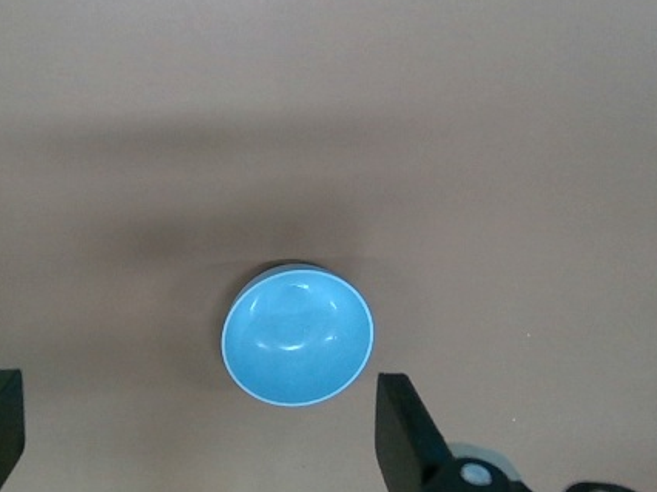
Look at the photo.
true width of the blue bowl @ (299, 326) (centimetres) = 12.8
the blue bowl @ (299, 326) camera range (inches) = 22.2
